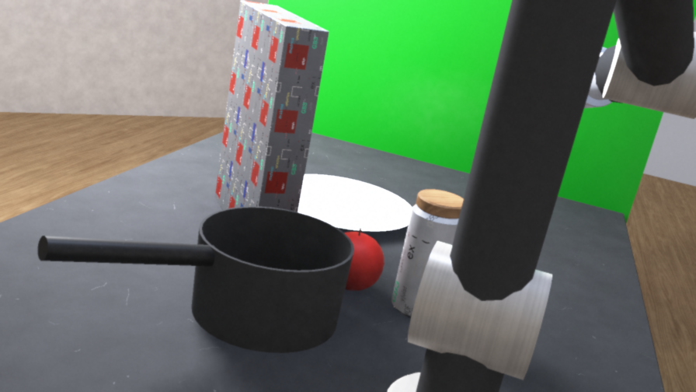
Estimate how far the point at (336, 269) lies from the pot located at (241, 287) in the physical scene. I need it in cm. Answer in JSON. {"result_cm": 10}
how much behind the pot located at (241, 287) is the plate located at (353, 204)
I need it in cm. Answer in JSON. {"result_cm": 49}
Which one is closer up, the point at (570, 144) or the point at (227, 236)? Answer in JSON. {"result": "point at (570, 144)"}
Distance from the box located at (269, 108) to the plate located at (353, 204)? I need it in cm. Answer in JSON. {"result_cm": 35}
What's the camera's distance to the point at (164, 187)? I need it in cm. Answer in JSON. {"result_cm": 112}
Which is farther away in this picture, the box located at (269, 108) or the point at (652, 19)? Answer in JSON. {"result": "box located at (269, 108)"}
Tell me the distance from the viewpoint to the point at (336, 269). I need it in cm. Answer in JSON. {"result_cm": 74}
